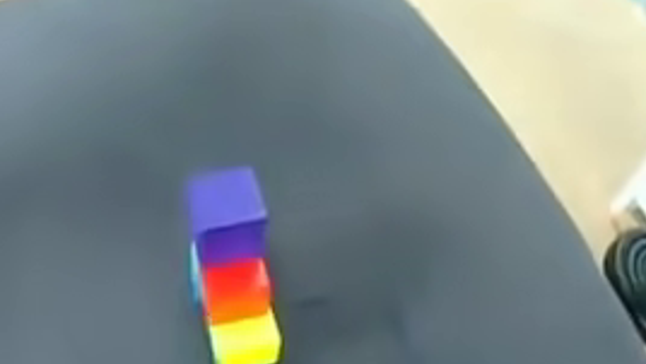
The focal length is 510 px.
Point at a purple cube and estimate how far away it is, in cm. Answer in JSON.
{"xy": [225, 198], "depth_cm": 23.3}
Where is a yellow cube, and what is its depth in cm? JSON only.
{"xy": [247, 343], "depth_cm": 24.3}
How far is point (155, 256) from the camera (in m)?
0.362
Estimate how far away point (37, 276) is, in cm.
33.6
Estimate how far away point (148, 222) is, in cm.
37.7
